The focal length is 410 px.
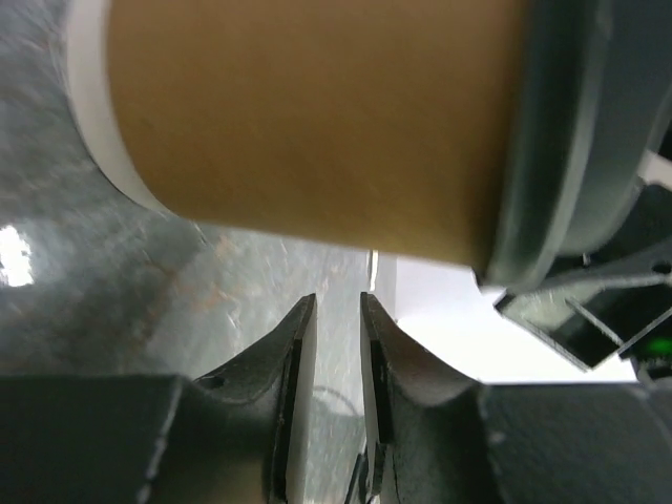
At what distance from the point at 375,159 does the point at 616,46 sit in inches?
1.43

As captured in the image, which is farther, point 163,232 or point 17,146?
point 163,232

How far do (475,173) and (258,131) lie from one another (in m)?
0.039

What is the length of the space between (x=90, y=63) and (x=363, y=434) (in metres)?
0.493

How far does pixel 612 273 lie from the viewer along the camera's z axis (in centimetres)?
19.5

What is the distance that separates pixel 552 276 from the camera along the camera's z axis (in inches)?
7.66

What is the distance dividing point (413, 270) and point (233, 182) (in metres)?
0.745

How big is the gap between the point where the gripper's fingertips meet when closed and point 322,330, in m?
0.144

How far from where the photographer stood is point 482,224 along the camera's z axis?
0.072 meters

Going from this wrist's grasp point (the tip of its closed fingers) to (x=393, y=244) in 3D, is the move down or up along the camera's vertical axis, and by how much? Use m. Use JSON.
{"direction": "up", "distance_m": 0.021}

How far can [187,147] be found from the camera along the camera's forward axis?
0.083m

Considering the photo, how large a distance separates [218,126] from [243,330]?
0.353 feet

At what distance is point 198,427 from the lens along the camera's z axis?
0.041m

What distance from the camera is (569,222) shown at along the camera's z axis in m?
0.066

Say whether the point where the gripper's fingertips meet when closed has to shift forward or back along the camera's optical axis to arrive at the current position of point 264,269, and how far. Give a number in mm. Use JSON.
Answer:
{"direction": "forward", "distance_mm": 36}

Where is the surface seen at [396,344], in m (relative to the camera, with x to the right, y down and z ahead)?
(0.013, 0.022, 0.097)

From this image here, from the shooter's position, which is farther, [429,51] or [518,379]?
[518,379]

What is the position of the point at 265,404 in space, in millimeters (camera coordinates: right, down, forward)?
(-12, 24, 66)

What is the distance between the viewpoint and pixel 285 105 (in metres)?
0.072

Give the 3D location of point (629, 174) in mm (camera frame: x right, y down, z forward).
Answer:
(43, -12, 61)

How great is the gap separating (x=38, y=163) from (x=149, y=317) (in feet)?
0.162

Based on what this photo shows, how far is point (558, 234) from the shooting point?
0.067 m

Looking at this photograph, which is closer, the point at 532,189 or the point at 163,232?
the point at 532,189

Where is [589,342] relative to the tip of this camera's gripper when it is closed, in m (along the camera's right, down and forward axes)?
(0.135, 0.030, 0.071)

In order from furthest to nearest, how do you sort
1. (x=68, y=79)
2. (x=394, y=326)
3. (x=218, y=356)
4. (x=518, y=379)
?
1. (x=518, y=379)
2. (x=218, y=356)
3. (x=394, y=326)
4. (x=68, y=79)

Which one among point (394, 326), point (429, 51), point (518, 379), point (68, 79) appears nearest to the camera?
point (429, 51)

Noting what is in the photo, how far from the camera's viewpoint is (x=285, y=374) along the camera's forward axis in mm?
87
